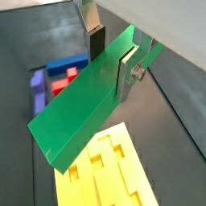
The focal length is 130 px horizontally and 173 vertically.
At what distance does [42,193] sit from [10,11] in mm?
548

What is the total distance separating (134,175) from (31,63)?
554 mm

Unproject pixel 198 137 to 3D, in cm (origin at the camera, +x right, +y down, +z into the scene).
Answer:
(34.3, 8.8, 43.7)

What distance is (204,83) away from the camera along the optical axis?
458 mm

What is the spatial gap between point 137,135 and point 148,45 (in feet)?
1.239

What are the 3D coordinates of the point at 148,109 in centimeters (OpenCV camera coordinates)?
(19.2, 1.8, 50.4)

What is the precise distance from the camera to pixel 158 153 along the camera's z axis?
1.389 feet

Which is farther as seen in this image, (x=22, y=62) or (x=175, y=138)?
(x=22, y=62)

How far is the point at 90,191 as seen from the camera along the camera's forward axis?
324 mm

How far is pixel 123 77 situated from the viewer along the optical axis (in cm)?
12.1

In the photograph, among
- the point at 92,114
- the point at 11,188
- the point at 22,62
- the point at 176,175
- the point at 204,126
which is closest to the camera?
the point at 92,114

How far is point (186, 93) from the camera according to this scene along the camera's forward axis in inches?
18.97

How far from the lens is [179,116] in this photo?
1.600 feet

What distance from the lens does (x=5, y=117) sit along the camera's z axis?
384mm

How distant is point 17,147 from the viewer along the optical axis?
0.373 metres

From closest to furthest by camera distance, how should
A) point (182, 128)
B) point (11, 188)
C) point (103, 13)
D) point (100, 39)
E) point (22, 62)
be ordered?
point (100, 39)
point (11, 188)
point (182, 128)
point (22, 62)
point (103, 13)

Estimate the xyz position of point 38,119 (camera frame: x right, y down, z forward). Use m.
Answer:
(-0.060, 0.011, 0.120)

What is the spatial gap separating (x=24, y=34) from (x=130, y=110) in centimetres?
51.9

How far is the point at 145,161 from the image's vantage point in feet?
1.343

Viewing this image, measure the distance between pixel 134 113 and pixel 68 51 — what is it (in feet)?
1.258

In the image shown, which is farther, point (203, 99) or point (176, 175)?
point (203, 99)

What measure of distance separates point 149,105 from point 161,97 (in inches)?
2.71

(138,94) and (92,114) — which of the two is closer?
(92,114)
